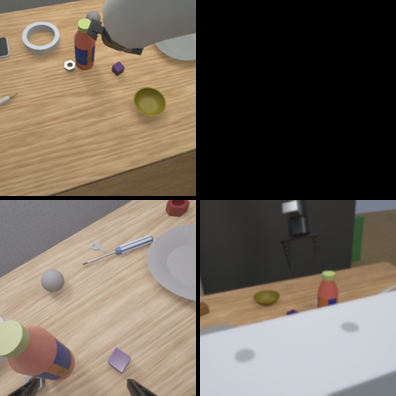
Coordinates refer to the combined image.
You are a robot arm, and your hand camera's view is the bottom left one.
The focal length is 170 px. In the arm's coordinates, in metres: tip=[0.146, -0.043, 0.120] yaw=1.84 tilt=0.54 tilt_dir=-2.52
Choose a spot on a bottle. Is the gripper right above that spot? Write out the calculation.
Bottle: at (32, 350)
Going straight down, the gripper lands at: (102, 387)
Offset right in the picture: about -0.052 m
Offset up in the picture: about 0.027 m
Picture right, in the arm's axes = (cos(yaw), sin(yaw)) = (cos(1.84), sin(1.84)) = (-0.266, 0.964)
Picture up, in the arm's axes = (-sin(yaw), cos(yaw)) = (-0.964, -0.266)
Move = offset right * picture right + offset up * picture up = -0.052 * (-0.266, 0.964) + 0.027 * (-0.964, -0.266) = (-0.012, -0.057) m
Target = tip + move = (0.146, -0.043) + (-0.012, -0.057) = (0.134, -0.100) m
Distance to move = sqrt((-0.012)^2 + (-0.057)^2) = 0.058 m
Lined up (within 0.02 m)? 0.058 >= 0.02, so no
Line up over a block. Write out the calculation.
Block: at (119, 360)
Going straight down, the gripper lands at: (102, 387)
Offset right in the picture: about 0.025 m
Offset up in the picture: about 0.031 m
Picture right, in the arm's axes = (cos(yaw), sin(yaw)) = (cos(1.84), sin(1.84)) = (-0.266, 0.964)
Picture up, in the arm's axes = (-sin(yaw), cos(yaw)) = (-0.964, -0.266)
Move = offset right * picture right + offset up * picture up = 0.025 * (-0.266, 0.964) + 0.031 * (-0.964, -0.266) = (-0.037, 0.016) m
Target = tip + move = (0.146, -0.043) + (-0.037, 0.016) = (0.109, -0.027) m
Distance to move = sqrt((-0.037)^2 + 0.016^2) = 0.040 m
Already lined up (within 0.02 m)? 0.040 >= 0.02, so no
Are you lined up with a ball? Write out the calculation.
Ball: at (52, 280)
Going straight down, the gripper lands at: (102, 387)
Offset right in the picture: about -0.077 m
Offset up in the picture: about 0.164 m
Picture right, in the arm's axes = (cos(yaw), sin(yaw)) = (cos(1.84), sin(1.84)) = (-0.266, 0.964)
Picture up, in the arm's axes = (-sin(yaw), cos(yaw)) = (-0.964, -0.266)
Move = offset right * picture right + offset up * picture up = -0.077 * (-0.266, 0.964) + 0.164 * (-0.964, -0.266) = (-0.138, -0.118) m
Target = tip + move = (0.146, -0.043) + (-0.138, -0.118) = (0.008, -0.161) m
Distance to move = sqrt((-0.138)^2 + (-0.118)^2) = 0.182 m
Lined up (within 0.02 m)? 0.182 >= 0.02, so no
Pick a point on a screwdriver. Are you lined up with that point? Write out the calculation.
Screwdriver: at (127, 247)
Going straight down, the gripper lands at: (102, 387)
Offset right in the picture: about 0.060 m
Offset up in the picture: about 0.242 m
Picture right, in the arm's axes = (cos(yaw), sin(yaw)) = (cos(1.84), sin(1.84)) = (-0.266, 0.964)
Picture up, in the arm's axes = (-sin(yaw), cos(yaw)) = (-0.964, -0.266)
Move = offset right * picture right + offset up * picture up = 0.060 * (-0.266, 0.964) + 0.242 * (-0.964, -0.266) = (-0.249, -0.007) m
Target = tip + move = (0.146, -0.043) + (-0.249, -0.007) = (-0.103, -0.050) m
Distance to move = sqrt((-0.249)^2 + (-0.007)^2) = 0.249 m
Lined up (within 0.02 m)? 0.249 >= 0.02, so no
